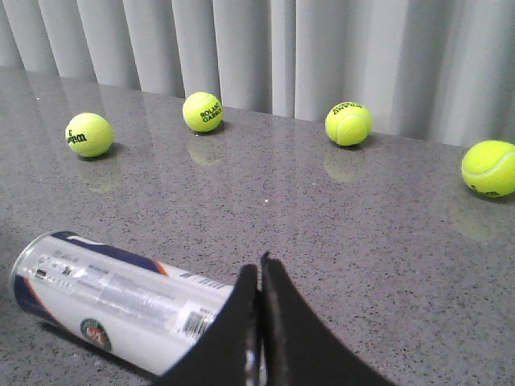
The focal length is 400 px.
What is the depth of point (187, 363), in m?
0.07
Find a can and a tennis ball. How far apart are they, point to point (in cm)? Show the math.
Can: at (138, 307), depth ≈ 28.1 cm
Tennis ball: at (488, 161), depth ≈ 46.7 cm
Difference in the image plane ≈ 37.3 cm
Depth difference = 46.7 − 28.1 = 18.6 cm
Total distance = √(difference in the image plane² + depth difference²) = √(37.3² + 18.6²) = 41.7 cm
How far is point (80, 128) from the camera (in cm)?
58.7
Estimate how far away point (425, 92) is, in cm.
63.1
